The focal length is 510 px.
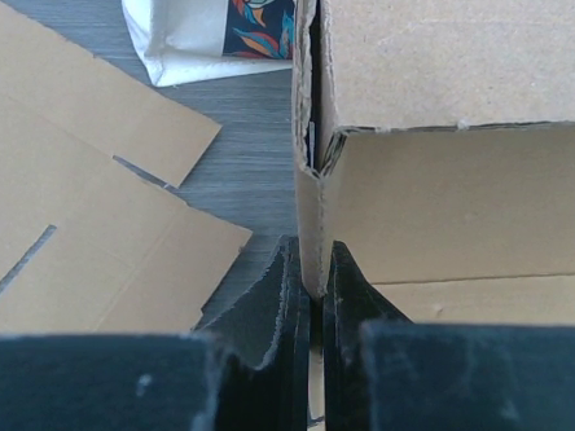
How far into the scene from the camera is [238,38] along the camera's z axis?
1.190ft

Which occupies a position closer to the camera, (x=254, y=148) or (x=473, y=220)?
(x=473, y=220)

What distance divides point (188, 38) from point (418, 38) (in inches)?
11.79

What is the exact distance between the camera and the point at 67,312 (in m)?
0.330

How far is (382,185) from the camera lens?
18.1 cm

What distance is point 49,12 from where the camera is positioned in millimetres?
407

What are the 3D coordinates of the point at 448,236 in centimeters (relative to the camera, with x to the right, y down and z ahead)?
(6.8, 0.9, 21.0)

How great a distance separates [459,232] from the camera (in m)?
0.209

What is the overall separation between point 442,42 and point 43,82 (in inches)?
14.30

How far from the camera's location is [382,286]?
24.6 cm

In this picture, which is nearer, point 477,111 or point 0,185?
point 477,111

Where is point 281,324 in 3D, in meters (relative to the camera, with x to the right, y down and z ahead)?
(-0.001, 0.018, 0.086)

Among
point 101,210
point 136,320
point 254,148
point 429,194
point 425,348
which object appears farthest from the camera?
point 254,148

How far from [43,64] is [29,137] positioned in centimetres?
6.1

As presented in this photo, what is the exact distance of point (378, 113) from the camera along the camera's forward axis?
0.279 ft

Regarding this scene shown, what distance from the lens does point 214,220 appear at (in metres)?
0.357

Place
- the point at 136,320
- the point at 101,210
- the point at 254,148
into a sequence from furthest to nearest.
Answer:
the point at 254,148, the point at 101,210, the point at 136,320

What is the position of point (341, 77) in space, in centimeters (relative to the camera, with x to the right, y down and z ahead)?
(0.9, -2.4, 8.8)

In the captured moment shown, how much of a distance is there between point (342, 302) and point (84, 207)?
0.978 ft

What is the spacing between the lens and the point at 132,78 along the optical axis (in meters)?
0.384

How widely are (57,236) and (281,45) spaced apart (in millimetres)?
204

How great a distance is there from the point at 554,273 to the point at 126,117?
30.0 cm
